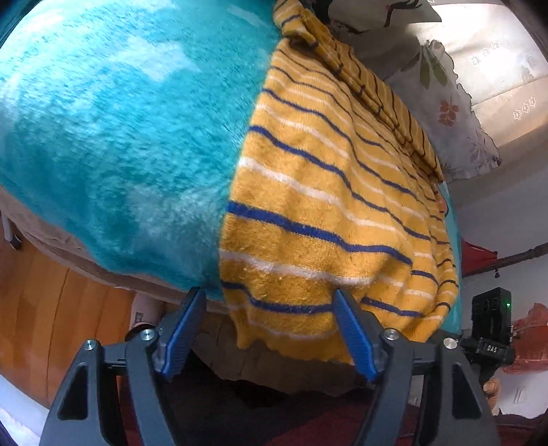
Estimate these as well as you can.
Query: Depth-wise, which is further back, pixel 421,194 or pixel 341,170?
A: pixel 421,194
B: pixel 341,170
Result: A
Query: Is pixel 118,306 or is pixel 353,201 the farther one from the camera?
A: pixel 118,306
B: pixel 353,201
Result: A
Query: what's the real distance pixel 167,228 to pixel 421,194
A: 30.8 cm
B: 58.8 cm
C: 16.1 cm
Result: A
